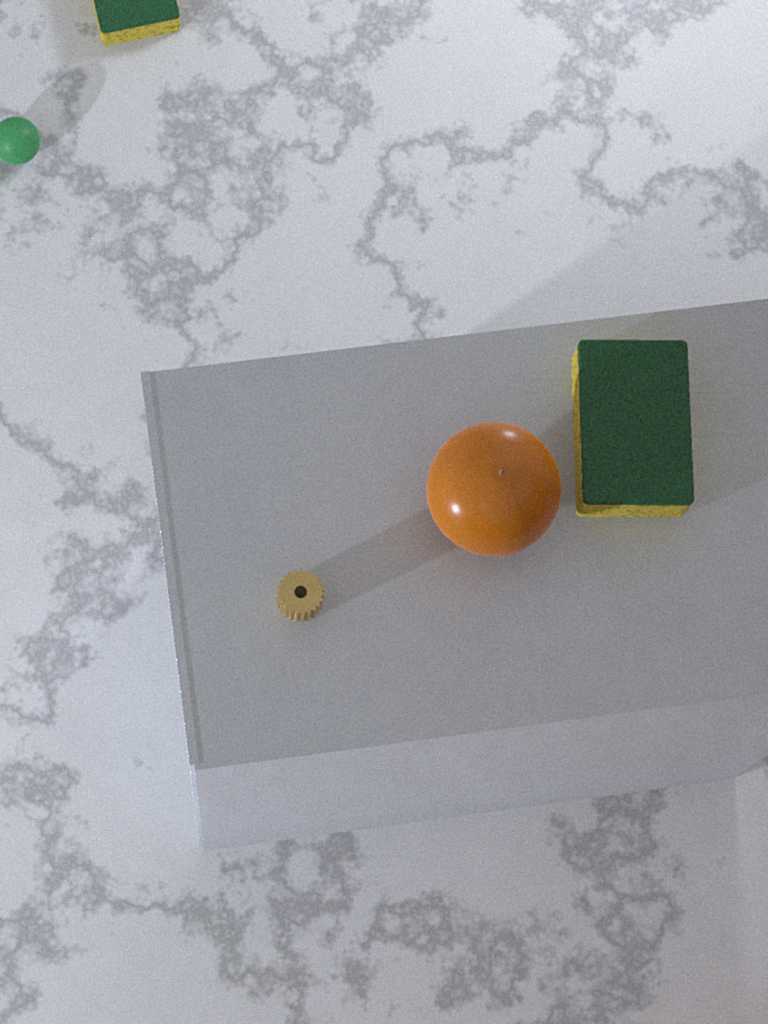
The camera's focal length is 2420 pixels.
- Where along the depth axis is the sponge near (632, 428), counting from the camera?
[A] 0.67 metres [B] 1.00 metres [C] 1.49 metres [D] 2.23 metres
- [C] 1.49 metres
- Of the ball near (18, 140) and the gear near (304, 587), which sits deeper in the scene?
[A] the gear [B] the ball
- [B] the ball
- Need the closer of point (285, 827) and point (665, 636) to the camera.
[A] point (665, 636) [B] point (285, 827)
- [A] point (665, 636)
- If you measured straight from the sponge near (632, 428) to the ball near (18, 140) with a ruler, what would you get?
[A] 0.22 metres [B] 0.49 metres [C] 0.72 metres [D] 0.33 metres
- [C] 0.72 metres
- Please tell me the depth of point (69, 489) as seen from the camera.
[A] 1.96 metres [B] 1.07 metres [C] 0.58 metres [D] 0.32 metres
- [A] 1.96 metres
